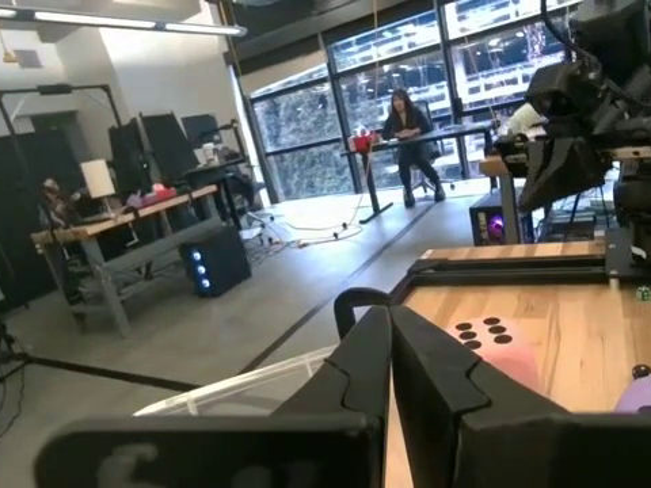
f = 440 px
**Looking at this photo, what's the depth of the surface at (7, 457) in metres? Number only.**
2.19

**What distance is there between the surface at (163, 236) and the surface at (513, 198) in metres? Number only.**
3.11

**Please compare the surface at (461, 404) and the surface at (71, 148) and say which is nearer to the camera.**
surface at (461, 404)

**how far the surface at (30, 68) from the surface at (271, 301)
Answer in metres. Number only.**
3.52

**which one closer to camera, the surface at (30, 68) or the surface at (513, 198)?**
surface at (513, 198)

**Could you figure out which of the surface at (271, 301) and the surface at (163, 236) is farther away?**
surface at (163, 236)

